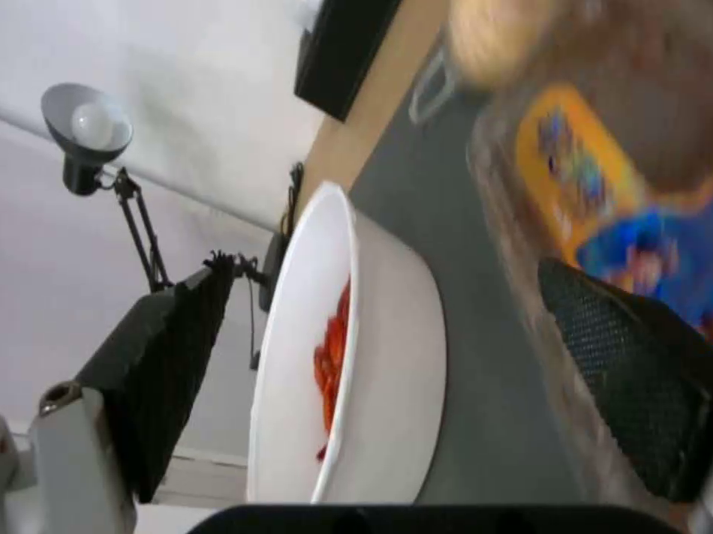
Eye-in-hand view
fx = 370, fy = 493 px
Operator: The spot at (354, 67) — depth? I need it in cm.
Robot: 58.3
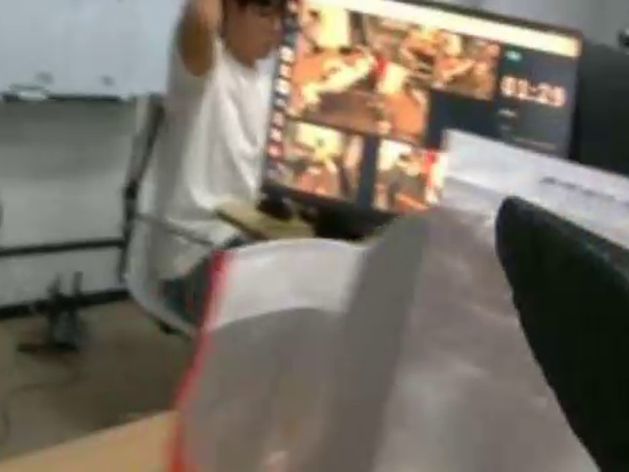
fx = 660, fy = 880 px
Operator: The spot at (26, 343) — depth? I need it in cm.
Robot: 276.1
